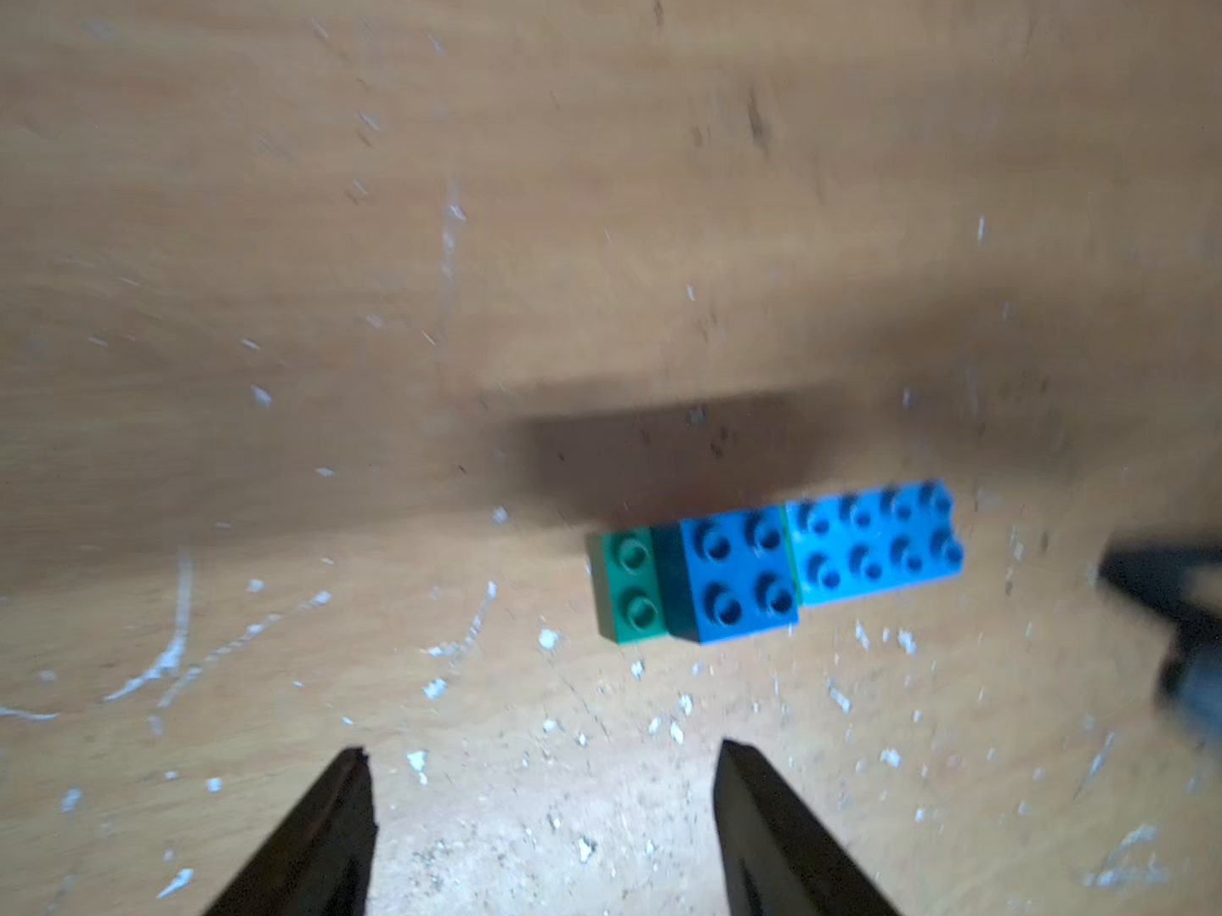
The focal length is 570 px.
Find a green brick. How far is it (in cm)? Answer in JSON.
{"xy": [620, 551], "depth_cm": 17.1}
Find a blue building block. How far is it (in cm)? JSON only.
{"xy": [875, 540], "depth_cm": 18.3}
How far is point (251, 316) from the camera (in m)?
0.234
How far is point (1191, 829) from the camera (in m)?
0.293
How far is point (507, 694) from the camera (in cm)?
23.4
